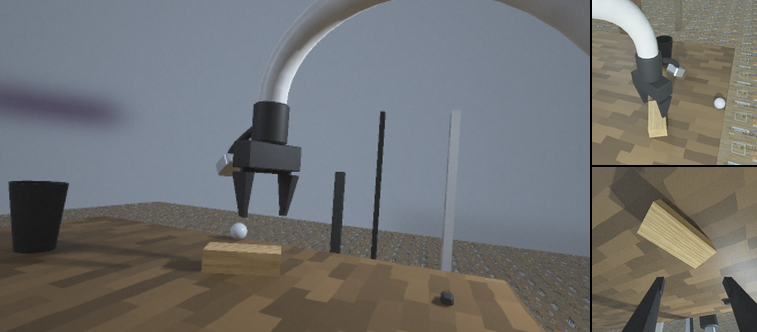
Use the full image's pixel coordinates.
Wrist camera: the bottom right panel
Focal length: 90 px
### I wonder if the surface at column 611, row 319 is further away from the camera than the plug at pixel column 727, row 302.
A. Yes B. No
A.

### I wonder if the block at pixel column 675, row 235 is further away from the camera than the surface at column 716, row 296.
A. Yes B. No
B.

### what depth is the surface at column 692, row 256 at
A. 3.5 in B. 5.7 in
B.

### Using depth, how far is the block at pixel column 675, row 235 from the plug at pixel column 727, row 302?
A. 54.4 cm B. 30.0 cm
B.

